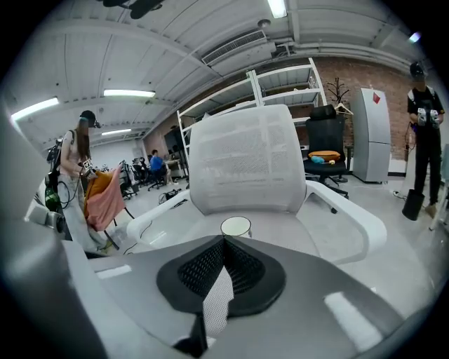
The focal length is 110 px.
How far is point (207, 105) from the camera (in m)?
2.107
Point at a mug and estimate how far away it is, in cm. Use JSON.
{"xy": [236, 227], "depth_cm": 24.1}
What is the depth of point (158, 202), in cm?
189.7
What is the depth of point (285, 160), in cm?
33.1
